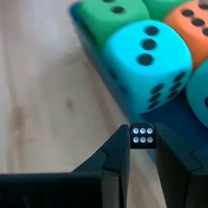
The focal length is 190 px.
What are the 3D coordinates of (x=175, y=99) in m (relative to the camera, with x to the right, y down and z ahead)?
(0.096, -0.006, 0.244)

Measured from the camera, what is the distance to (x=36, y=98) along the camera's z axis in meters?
0.272

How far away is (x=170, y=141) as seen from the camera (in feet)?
0.258

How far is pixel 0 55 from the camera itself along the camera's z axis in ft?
1.039

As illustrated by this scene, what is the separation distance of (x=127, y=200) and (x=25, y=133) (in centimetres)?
14.7

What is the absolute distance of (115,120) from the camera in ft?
0.806

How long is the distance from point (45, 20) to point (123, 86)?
245 millimetres

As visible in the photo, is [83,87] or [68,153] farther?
[83,87]

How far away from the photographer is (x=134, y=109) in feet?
0.615

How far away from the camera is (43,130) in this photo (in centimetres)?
24.6

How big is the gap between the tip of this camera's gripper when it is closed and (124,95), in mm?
94

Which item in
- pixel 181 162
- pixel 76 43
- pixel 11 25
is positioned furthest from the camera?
pixel 11 25

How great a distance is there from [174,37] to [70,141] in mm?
172

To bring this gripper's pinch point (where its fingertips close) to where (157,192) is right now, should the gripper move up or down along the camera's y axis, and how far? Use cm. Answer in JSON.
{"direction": "down", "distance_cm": 7.9}

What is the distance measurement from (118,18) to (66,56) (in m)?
0.118

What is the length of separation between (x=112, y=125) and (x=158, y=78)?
0.093 meters

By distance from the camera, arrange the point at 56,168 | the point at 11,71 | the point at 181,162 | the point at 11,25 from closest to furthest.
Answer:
the point at 181,162 → the point at 56,168 → the point at 11,71 → the point at 11,25

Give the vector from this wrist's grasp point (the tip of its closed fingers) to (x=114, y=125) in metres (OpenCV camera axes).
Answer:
(-0.011, 0.010, 0.135)

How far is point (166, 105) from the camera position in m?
0.242

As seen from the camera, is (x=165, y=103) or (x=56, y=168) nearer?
(x=56, y=168)

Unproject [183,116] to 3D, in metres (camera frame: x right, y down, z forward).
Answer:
(0.103, 0.017, 0.232)

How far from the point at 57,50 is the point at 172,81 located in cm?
20.1

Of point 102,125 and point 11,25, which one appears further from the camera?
point 11,25

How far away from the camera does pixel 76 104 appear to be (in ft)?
0.859

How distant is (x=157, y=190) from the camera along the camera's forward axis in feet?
0.656

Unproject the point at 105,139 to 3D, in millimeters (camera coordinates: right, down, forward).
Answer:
(3, 44, 234)

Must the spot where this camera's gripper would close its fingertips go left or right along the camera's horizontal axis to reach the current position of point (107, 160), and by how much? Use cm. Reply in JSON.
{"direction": "left", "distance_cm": 2.3}
